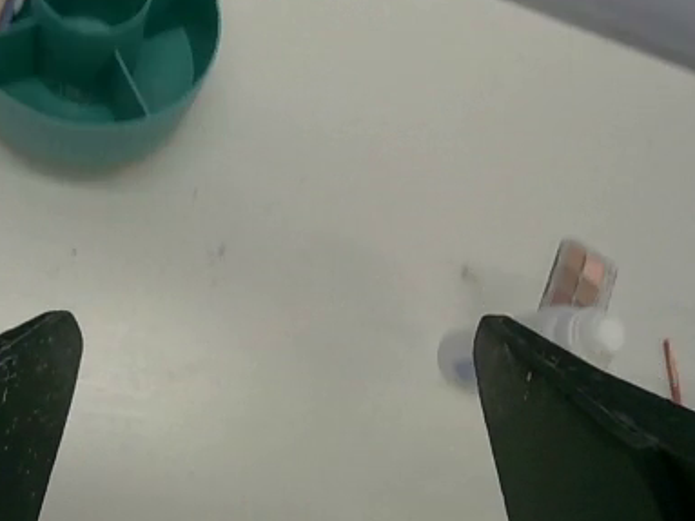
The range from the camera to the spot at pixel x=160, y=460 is 43 cm.
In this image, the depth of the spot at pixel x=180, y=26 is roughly 47 cm.
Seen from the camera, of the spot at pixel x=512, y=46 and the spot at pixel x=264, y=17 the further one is the spot at pixel x=512, y=46.
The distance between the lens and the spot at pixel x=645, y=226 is 63 cm.
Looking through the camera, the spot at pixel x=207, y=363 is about 46 cm away.
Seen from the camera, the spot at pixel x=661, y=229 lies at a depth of 64 cm.
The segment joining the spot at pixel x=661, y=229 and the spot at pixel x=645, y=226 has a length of 2 cm.
